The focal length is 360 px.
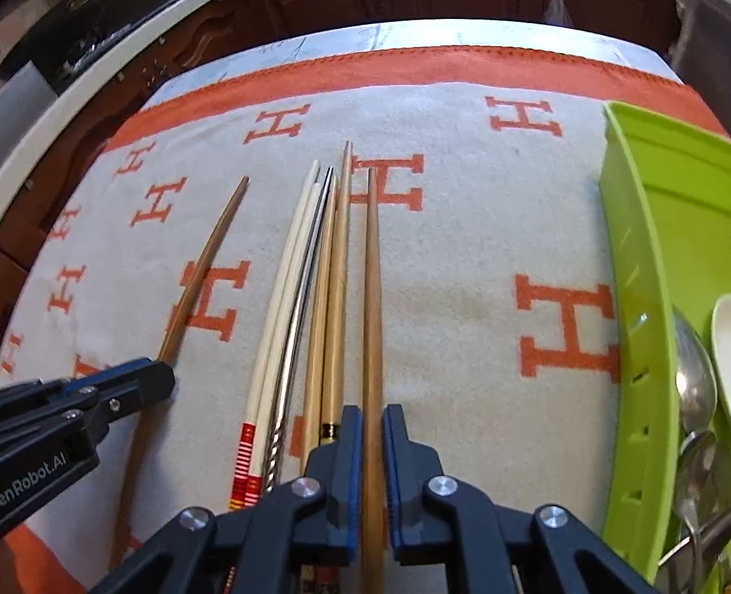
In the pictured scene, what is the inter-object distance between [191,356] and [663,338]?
194mm

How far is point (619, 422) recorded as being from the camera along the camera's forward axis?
0.11 m

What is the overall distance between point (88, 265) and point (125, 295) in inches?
3.10

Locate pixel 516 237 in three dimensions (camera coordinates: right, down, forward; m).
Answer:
(0.070, -0.028, 0.156)

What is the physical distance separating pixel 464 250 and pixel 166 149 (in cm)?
28.7

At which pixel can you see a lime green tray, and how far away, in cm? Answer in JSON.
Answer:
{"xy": [665, 222], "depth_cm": 14.0}

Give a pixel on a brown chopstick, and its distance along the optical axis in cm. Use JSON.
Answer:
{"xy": [373, 293], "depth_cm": 15.6}

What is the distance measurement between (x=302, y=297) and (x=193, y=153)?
0.19 metres

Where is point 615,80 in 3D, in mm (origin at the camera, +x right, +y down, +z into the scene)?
(208, -188, 209)

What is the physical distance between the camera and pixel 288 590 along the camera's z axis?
1.97 inches

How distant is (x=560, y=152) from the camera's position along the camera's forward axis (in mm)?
177

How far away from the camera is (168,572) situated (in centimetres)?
4.8

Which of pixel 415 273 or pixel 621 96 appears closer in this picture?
pixel 415 273

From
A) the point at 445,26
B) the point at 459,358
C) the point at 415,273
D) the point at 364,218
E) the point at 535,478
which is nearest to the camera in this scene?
the point at 535,478

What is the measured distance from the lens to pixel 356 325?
15.2 centimetres

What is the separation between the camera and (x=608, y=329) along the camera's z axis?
126 mm

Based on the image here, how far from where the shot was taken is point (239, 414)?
14.4cm

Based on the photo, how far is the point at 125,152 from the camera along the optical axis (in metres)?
0.31

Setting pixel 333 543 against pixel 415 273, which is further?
pixel 415 273
